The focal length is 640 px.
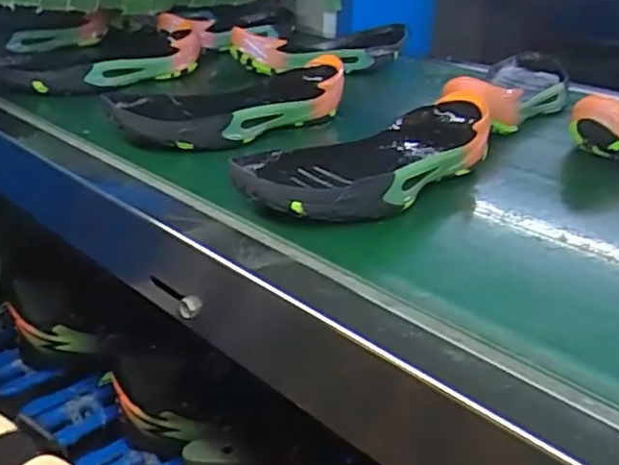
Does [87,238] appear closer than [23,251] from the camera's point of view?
Yes

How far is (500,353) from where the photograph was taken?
356 millimetres

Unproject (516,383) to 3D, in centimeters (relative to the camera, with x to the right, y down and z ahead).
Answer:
(10.7, 7.8, 32.7)

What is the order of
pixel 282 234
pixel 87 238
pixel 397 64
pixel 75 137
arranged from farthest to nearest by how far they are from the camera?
pixel 397 64 → pixel 75 137 → pixel 87 238 → pixel 282 234

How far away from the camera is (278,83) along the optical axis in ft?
2.454

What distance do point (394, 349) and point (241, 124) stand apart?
35.9 cm

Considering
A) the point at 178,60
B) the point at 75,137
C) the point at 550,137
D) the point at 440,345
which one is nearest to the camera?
the point at 440,345

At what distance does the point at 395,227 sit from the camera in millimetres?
513

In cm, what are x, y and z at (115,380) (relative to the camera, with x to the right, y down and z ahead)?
(-24.3, 18.6, 80.2)

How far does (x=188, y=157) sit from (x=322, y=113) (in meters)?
0.180

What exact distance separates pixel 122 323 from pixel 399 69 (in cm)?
55.3

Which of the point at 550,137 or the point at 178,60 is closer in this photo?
the point at 550,137

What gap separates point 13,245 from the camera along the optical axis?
897mm

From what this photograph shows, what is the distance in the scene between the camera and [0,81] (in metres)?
0.777

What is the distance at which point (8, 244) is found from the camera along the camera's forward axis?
89.6 cm

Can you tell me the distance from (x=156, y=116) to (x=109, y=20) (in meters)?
0.612

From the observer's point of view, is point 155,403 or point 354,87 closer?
point 155,403

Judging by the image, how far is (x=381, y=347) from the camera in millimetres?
349

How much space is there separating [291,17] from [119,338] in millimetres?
684

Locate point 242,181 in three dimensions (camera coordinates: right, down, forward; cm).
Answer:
(-4.9, -3.8, 46.8)

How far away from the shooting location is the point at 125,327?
36.07 inches

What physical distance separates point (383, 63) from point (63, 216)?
21.94 inches

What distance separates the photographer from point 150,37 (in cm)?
114.1
